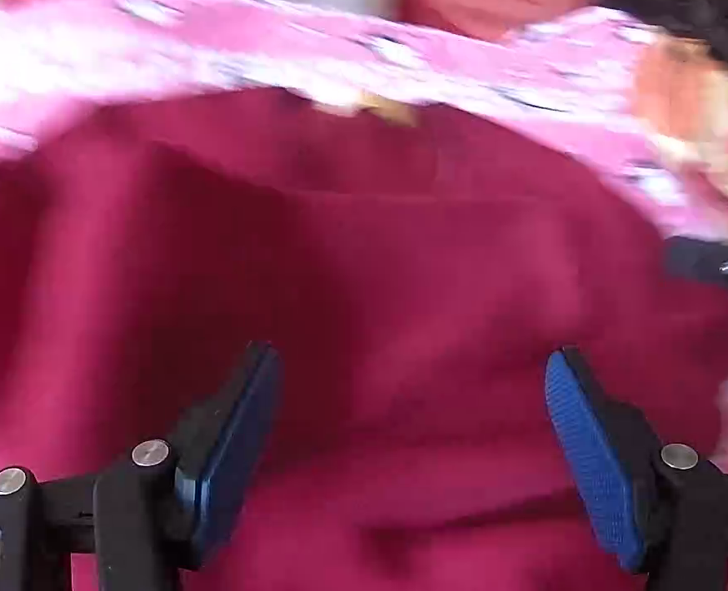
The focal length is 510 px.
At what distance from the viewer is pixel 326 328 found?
0.631 feet

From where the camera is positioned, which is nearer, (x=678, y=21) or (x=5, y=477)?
(x=5, y=477)

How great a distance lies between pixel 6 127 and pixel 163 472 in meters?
0.23

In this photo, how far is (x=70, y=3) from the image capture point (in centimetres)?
26.7

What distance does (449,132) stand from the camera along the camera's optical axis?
10.87 inches

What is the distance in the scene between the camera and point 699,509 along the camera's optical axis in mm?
61

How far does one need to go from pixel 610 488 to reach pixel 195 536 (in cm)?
6.7

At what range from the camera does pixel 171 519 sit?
7.2 cm

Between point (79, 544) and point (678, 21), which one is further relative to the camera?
point (678, 21)

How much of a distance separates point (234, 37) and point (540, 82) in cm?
23.5

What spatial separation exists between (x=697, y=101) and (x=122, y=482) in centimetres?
55.8

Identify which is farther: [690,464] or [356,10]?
[356,10]

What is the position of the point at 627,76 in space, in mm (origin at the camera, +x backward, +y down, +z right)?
(-465, -231, 283)

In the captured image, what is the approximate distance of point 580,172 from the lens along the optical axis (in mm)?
276

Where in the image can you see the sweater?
(336, 271)

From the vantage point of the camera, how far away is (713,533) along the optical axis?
5.6cm

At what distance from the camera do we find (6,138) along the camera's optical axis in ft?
0.68

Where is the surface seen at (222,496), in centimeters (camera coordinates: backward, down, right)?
(-8.2, 3.5, -2.5)
